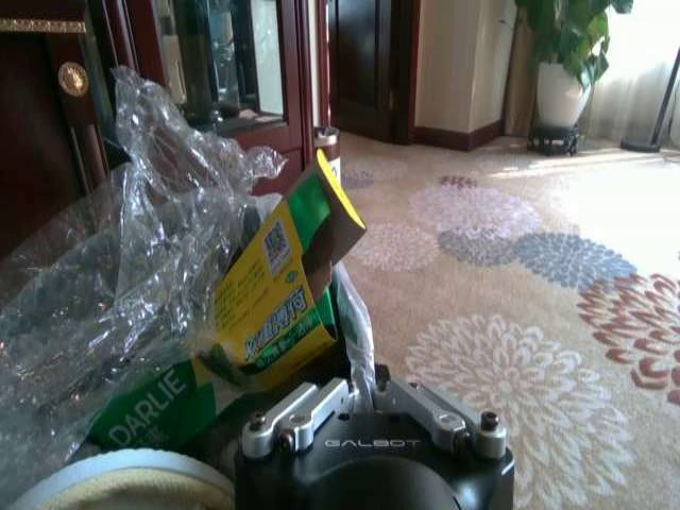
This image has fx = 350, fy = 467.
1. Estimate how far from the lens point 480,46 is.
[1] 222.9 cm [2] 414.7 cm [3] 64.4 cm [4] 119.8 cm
[1] 222.9 cm
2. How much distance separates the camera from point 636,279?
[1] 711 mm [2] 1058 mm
[2] 1058 mm
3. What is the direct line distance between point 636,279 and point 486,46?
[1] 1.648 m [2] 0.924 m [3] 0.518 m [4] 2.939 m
[1] 1.648 m
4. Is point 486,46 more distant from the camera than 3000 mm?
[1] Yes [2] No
[2] No
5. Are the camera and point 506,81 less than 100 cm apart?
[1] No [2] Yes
[1] No
